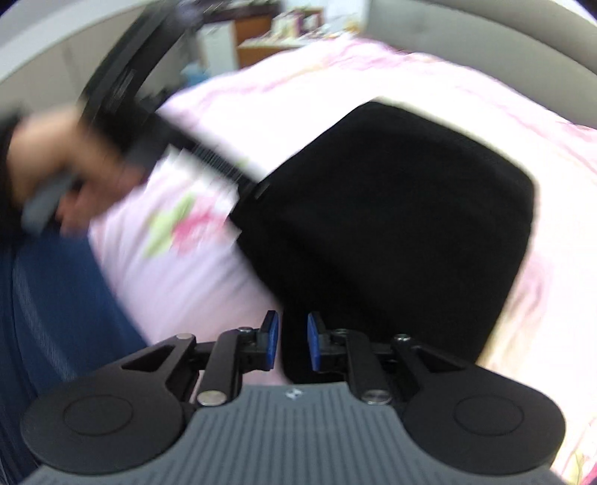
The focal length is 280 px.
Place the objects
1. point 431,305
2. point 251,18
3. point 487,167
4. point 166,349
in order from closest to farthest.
point 166,349 → point 431,305 → point 487,167 → point 251,18

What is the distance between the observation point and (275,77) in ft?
1.965

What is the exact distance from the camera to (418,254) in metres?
0.197

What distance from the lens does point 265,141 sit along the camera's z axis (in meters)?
0.429

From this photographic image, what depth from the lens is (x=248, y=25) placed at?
1.283 meters

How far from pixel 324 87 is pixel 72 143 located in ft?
1.896

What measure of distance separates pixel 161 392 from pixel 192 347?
2.8 centimetres

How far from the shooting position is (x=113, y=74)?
120 mm

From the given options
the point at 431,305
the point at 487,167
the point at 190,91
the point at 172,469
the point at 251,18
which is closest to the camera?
the point at 172,469

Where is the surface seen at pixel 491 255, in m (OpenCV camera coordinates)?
(0.158, 0.004, 0.187)

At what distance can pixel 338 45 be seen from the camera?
0.723 metres

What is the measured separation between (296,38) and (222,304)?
1.492 m

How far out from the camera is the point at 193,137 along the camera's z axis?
15.5cm

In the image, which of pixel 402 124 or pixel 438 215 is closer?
pixel 438 215

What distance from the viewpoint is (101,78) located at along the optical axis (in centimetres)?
11.9

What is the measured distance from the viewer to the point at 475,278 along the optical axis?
0.598 ft

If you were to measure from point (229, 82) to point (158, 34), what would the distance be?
1.774ft

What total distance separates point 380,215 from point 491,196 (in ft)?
0.372

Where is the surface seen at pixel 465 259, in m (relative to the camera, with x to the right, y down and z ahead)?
(0.131, 0.007, 0.188)

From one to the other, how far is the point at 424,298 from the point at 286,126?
0.389 m

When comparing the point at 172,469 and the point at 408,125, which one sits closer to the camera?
the point at 172,469

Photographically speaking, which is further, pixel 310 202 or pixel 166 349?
pixel 310 202

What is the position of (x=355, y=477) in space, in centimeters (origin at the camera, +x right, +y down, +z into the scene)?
(1.0, 3.8, 3.5)
